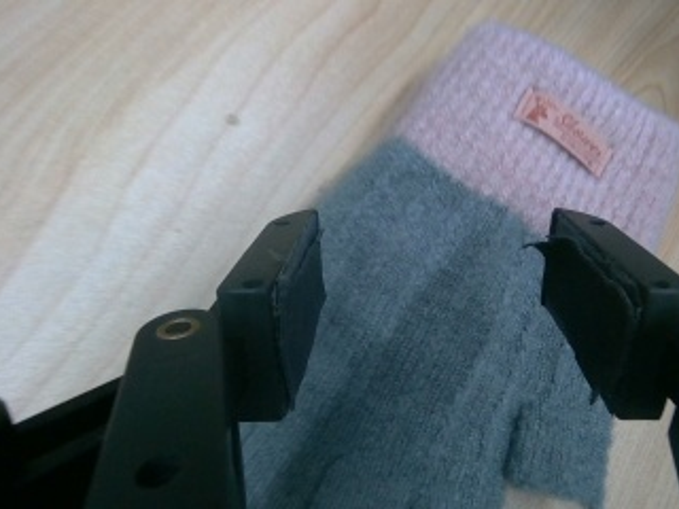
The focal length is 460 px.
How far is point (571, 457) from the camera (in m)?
0.13
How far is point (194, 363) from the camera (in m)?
0.06
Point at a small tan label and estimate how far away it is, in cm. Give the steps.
Position in the image: (563, 132)
Opposite edges: (522, 98), (607, 161)
Size in the image = sqrt((607 - 522)**2 + (161 - 98)**2) = 106 px
True size ~ 3.1 cm
Depth = focal length * true size / size in the image = 460 * 3.1 / 106 = 13.5 cm
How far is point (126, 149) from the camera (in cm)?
14.1
